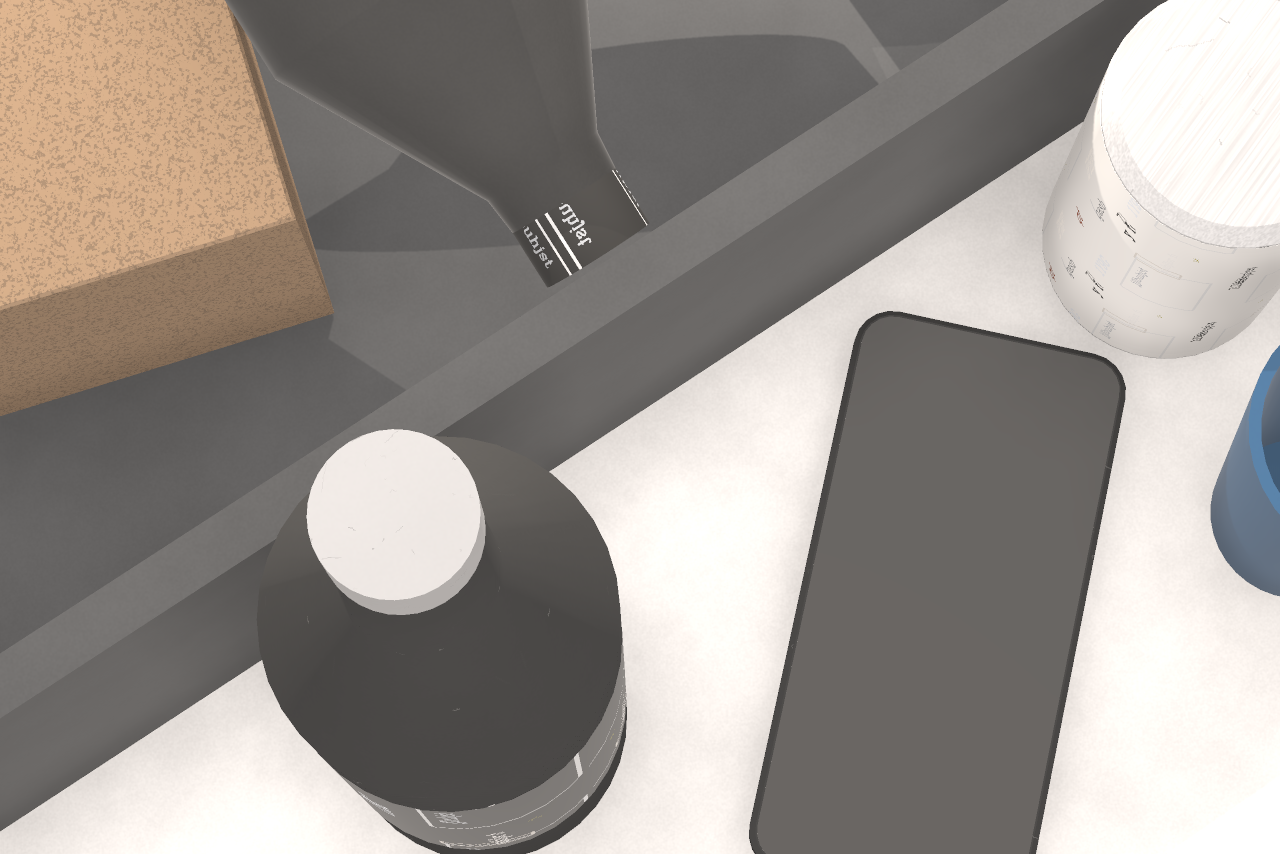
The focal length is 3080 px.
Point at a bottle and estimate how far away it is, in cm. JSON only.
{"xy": [449, 640], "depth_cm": 58.1}
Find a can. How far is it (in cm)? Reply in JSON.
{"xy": [1175, 183], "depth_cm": 72.9}
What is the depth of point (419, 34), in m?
0.72
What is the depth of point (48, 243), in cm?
75.2
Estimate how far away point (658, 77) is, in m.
0.86
